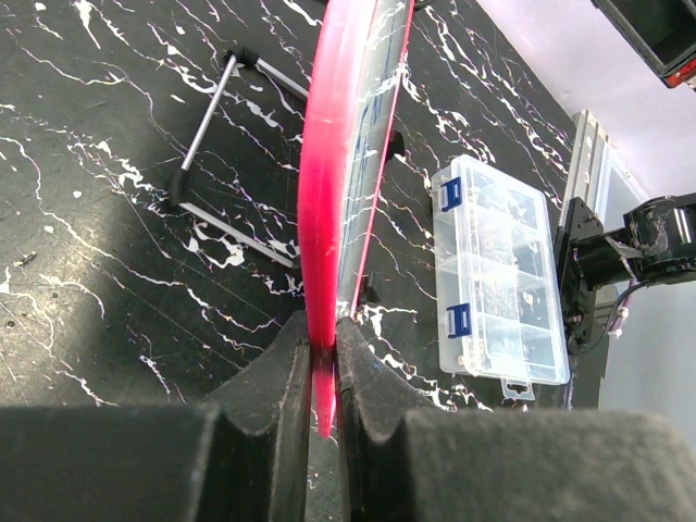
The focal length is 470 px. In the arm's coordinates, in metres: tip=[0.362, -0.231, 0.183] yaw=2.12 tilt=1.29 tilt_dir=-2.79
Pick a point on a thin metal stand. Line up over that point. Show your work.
Thin metal stand: at (244, 57)
Going straight down, the gripper lands at: (166, 374)
Gap right in the picture ≈ 0.027 m
Gap up in the picture ≈ 0.244 m
Picture right, in the arm's axes = (cos(yaw), sin(yaw)) = (cos(2.12), sin(2.12)) = (-0.522, 0.853)
Picture up, in the arm's axes = (-sin(yaw), cos(yaw)) = (-0.853, -0.522)
Move = gap right × picture right + gap up × picture up = 0.027 × (-0.522, 0.853) + 0.244 × (-0.853, -0.522) = (-0.222, -0.104) m
Goal = tip + move = (0.362, -0.231) + (-0.222, -0.104) = (0.140, -0.335) m
Distance to move = √((-0.222)² + (-0.104)²) = 0.245 m
Lined up already (within 0.02 m)? 0.245 ≥ 0.02, so no
